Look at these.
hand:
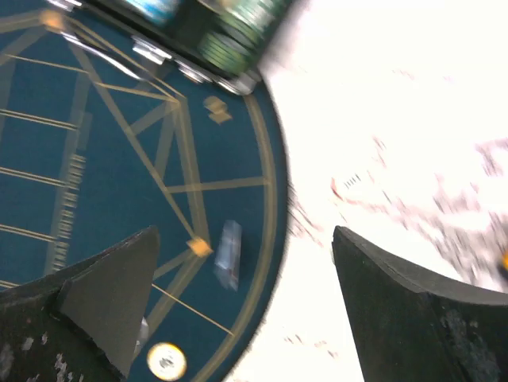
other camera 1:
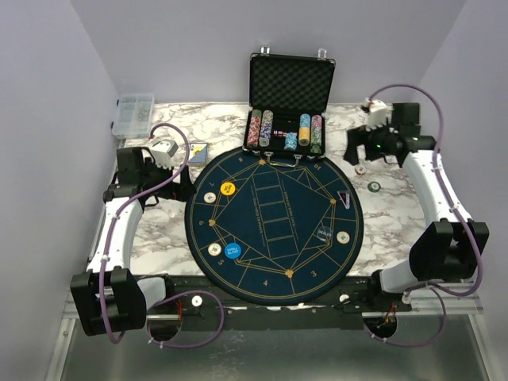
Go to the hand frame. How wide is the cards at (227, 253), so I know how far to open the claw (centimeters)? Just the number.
2.5
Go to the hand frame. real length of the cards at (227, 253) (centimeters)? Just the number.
7.3
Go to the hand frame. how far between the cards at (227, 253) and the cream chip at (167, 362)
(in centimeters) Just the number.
14.0
